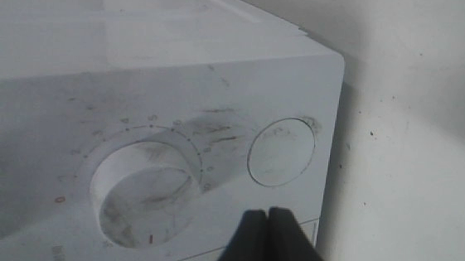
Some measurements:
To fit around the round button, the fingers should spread 4 cm.
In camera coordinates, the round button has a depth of 19 cm.
